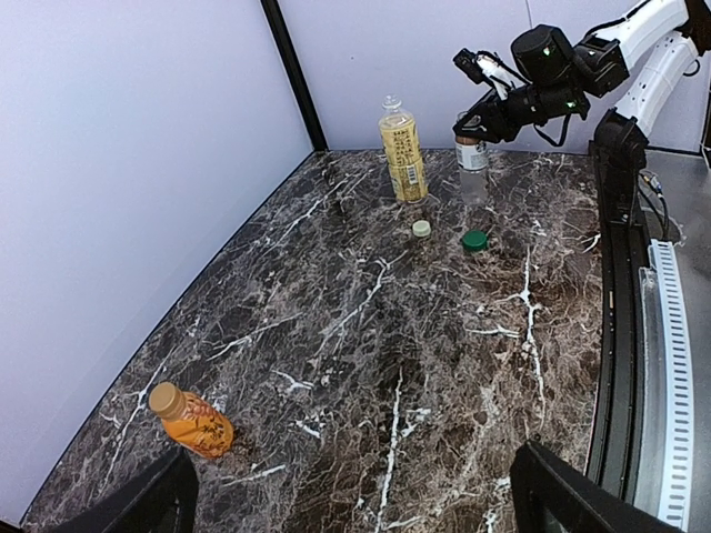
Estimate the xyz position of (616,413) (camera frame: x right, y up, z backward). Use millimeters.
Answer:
(295, -160, -324)

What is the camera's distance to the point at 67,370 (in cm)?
51.6

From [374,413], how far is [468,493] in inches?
5.72

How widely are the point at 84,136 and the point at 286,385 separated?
0.52 m

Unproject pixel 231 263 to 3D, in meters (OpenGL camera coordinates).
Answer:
(-0.225, 0.008, -0.729)

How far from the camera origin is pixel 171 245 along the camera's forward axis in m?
0.70

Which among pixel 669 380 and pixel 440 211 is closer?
pixel 669 380

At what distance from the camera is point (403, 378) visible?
1.470ft

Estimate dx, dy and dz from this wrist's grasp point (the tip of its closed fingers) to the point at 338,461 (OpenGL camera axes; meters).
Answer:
(-0.011, -0.163, -0.298)

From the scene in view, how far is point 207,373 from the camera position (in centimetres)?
53.6

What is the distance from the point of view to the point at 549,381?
382 millimetres

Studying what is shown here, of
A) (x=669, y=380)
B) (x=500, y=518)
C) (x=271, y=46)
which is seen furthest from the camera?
(x=271, y=46)

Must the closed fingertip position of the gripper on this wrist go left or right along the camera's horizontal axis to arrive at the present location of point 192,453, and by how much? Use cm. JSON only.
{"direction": "left", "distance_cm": 20.7}

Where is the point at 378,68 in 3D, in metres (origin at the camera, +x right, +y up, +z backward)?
(0.078, 0.486, -0.842)

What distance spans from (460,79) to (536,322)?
0.60 metres

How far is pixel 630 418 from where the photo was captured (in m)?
0.32

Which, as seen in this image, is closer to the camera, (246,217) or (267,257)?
(267,257)

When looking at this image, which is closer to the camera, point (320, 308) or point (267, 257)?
point (320, 308)

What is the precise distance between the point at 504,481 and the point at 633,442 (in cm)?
14.9

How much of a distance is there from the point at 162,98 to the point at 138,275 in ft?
1.12

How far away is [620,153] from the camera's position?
46.8 centimetres

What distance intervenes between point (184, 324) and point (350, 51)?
72.9 cm

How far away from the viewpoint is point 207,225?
2.543 ft

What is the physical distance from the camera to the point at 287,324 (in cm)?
56.8

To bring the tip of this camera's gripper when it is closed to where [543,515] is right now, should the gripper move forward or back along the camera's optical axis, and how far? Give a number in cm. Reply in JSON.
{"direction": "back", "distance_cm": 1.8}

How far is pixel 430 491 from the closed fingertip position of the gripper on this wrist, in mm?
313

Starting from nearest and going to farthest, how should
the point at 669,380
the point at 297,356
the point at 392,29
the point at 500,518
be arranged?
the point at 500,518
the point at 669,380
the point at 297,356
the point at 392,29
